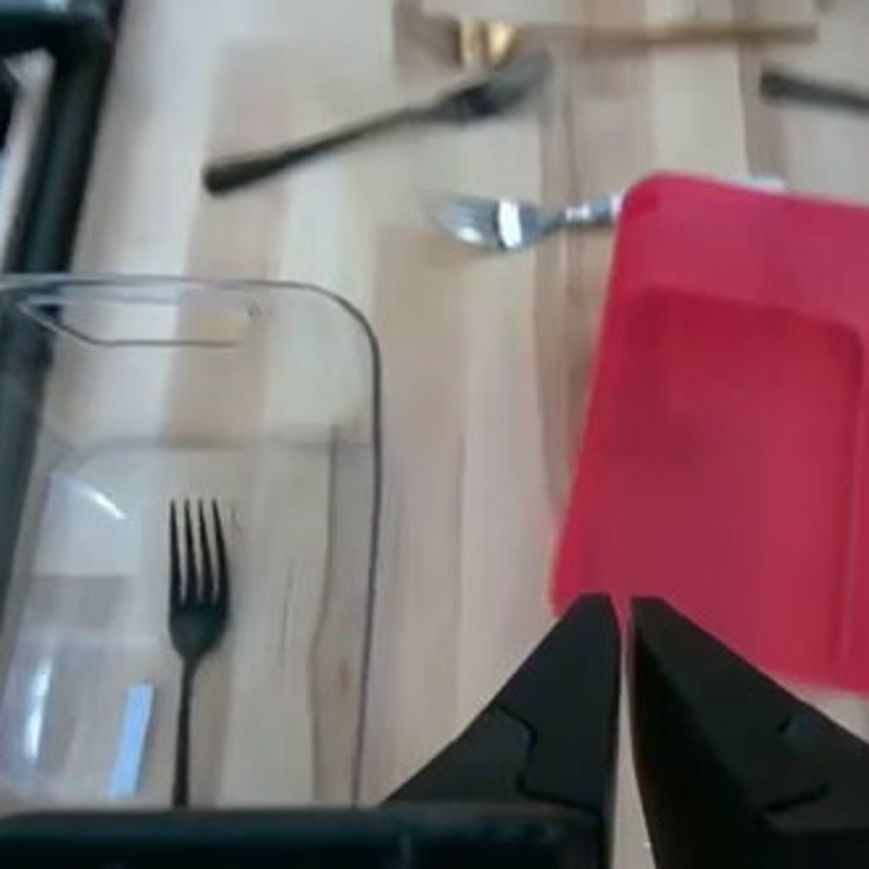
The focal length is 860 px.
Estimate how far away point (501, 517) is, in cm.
35.3
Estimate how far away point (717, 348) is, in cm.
37.8
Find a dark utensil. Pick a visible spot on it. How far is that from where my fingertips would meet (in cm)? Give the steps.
Where the fingertips would meet: pixel (623, 631), depth: about 11.0 cm
Dark utensil: pixel (480, 101), depth: about 42.0 cm
Forward = object depth - fingertip depth = 42.0 - 11.0 = 31.0 cm
Right of the fingertips: about -4.2 cm
Down from the fingertips: about -20.7 cm
Distance = sqrt(forward^2 + right^2 + down^2) = sqrt(31.0^2 + (-4.2)^2 + (-20.7)^2) = 37.5 cm
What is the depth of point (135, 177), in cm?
40.5
